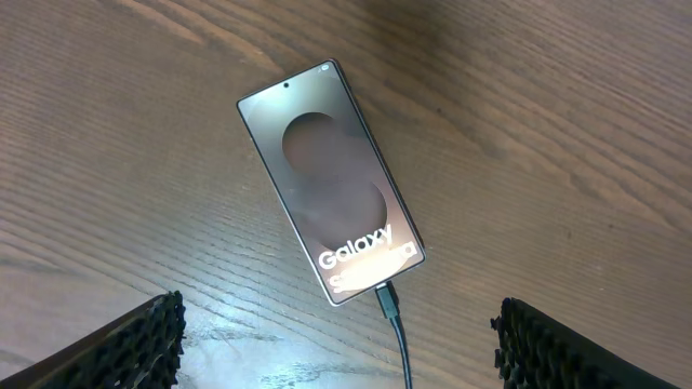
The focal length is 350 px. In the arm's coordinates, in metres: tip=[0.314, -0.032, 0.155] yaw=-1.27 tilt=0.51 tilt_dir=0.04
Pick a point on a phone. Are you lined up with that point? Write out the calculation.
Phone: at (344, 206)
Going straight down, the gripper lands at: (315, 249)
Offset right in the image ~ 0.020 m
Offset up in the image ~ 0.030 m
Image right, in the arm's axes = (cos(yaw), sin(yaw)) = (cos(-1.27), sin(-1.27)) = (0.296, -0.955)
Image up, in the arm's axes = (-sin(yaw), cos(yaw)) = (0.955, 0.296)
Move = offset right * image right + offset up * image up = 0.020 * (0.296, -0.955) + 0.030 * (0.955, 0.296) = (0.035, -0.010) m
New position = tip + move = (0.314, -0.032) + (0.035, -0.010) = (0.349, -0.042) m
Length of the move = sqrt(0.035**2 + (-0.010)**2) = 0.036 m
Lined up (within 0.02 m)? 0.036 >= 0.02, so no
